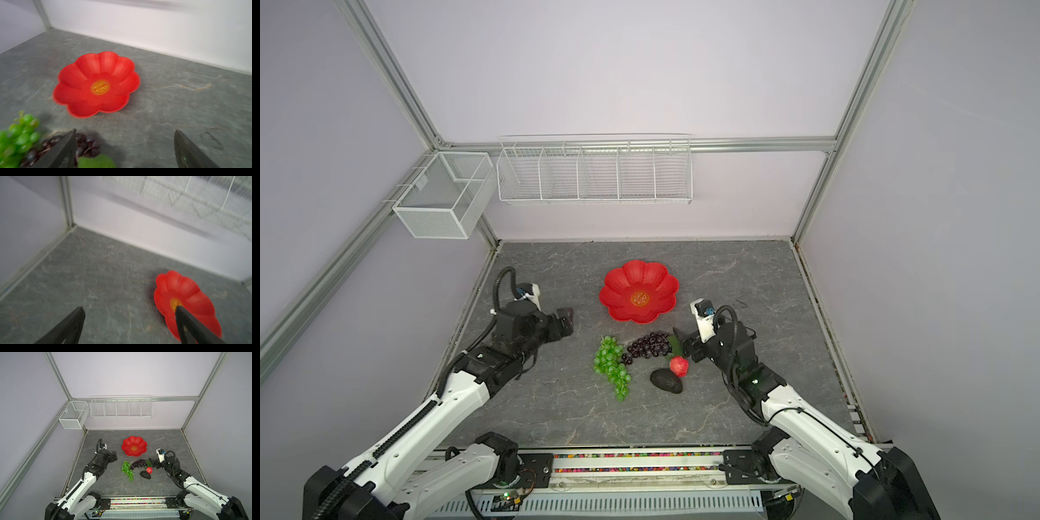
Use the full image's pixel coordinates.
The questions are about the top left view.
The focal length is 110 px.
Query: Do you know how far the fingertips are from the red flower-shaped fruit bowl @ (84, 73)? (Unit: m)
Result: Approx. 0.348 m.
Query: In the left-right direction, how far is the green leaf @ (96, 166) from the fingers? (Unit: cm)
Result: 4.5 cm left.
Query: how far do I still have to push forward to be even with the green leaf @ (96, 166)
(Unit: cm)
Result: Approx. 4.1 cm.
